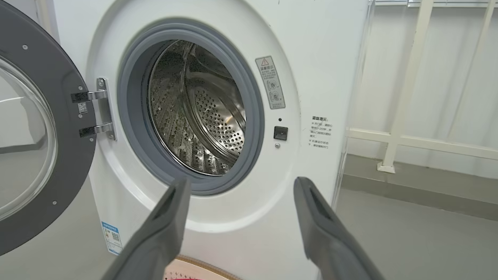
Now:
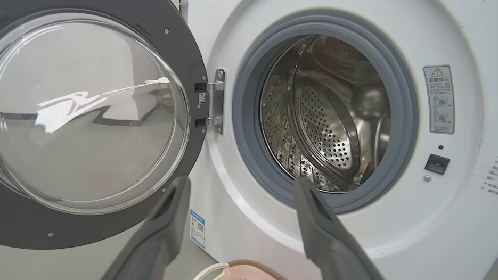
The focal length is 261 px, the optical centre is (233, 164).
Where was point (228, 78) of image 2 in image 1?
[110, 86]
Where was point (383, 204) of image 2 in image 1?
[255, 173]
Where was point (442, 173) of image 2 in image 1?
[285, 139]
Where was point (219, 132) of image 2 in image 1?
[112, 139]
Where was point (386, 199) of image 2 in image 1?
[256, 169]
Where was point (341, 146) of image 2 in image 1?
[236, 136]
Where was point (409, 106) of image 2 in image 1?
[252, 91]
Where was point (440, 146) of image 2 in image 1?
[279, 119]
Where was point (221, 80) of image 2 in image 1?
[103, 88]
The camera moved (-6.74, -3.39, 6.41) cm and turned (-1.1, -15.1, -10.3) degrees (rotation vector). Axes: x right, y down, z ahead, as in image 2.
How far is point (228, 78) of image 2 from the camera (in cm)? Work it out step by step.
Same point in image 1: (110, 86)
Lens distortion: small
Corrected for the turn = (110, 86) rotated by (1.1, 15.1, 10.3) degrees = (200, 73)
Shift in x = 200 - 228 = -28 px
Pixels from centre = 200 - 233 = -33 px
Depth = (focal length × move right - pixels from centre × move ahead) / shift = (261 × (-6.74) - (-33) × 6.41) / (-28) = (-1759.14 - (-211.53)) / (-28) = -1547.61 / (-28) = 55.3 cm
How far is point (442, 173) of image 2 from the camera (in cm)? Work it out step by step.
Same point in image 1: (285, 139)
Lens distortion: too large to triangulate
Estimated depth ≈ 32.9 cm
